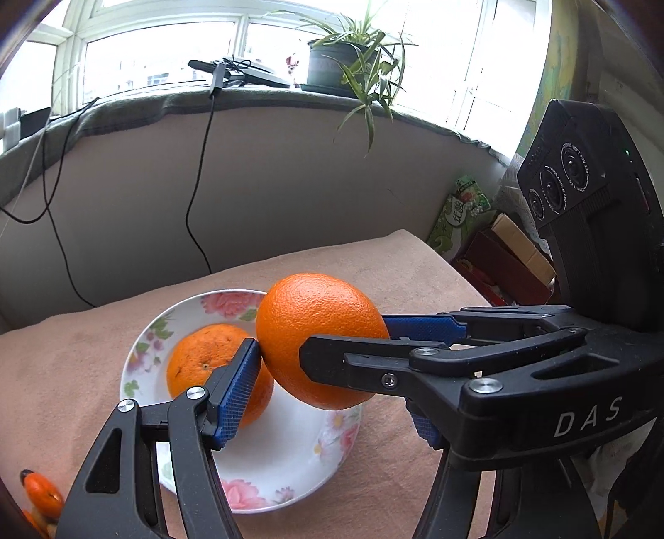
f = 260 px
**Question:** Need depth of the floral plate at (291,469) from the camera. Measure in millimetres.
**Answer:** 129 millimetres

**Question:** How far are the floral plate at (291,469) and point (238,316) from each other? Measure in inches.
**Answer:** 5.2 inches

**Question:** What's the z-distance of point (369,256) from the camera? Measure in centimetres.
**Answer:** 34.7 centimetres

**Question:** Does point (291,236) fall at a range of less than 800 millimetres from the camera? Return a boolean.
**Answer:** true

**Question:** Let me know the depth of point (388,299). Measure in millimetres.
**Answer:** 292 millimetres

